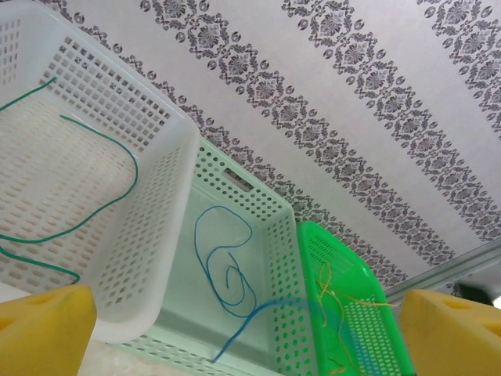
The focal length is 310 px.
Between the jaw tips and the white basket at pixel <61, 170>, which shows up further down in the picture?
The jaw tips.
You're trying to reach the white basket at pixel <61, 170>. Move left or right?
left
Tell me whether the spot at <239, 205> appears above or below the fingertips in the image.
Above.
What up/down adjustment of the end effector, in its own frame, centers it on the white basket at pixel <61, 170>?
0.071 m down.
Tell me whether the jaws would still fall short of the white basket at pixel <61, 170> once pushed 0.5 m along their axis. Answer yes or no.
No.
